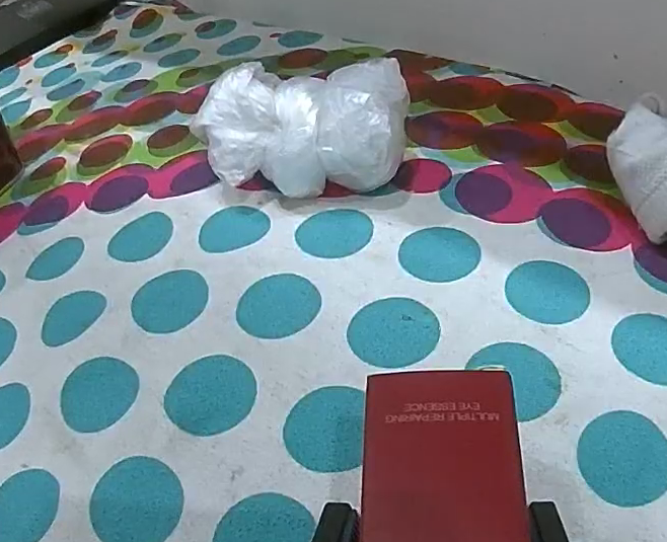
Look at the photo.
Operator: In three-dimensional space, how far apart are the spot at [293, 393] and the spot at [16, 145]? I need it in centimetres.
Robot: ~23cm
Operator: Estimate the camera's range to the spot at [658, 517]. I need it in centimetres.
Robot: ~11cm
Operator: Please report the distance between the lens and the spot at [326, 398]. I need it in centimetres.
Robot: ~15cm
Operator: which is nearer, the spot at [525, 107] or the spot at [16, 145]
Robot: the spot at [525, 107]
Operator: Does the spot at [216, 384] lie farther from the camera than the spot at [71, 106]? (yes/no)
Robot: no
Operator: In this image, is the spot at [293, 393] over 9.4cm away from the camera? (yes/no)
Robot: yes
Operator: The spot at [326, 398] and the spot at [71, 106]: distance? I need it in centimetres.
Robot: ~25cm
